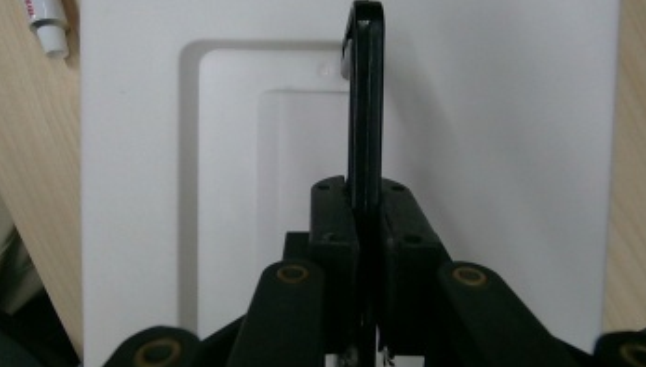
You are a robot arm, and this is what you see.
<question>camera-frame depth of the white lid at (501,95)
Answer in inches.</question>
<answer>About 6.7 in</answer>
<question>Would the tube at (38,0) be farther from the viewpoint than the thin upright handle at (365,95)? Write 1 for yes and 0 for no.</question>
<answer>1</answer>
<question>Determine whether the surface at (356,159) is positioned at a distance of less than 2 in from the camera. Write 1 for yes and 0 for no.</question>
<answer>0</answer>
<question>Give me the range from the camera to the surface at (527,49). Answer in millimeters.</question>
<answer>About 168 mm</answer>
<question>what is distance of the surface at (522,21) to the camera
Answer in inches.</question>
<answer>About 6.6 in</answer>
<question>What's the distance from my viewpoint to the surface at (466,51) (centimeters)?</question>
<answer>About 16.9 cm</answer>
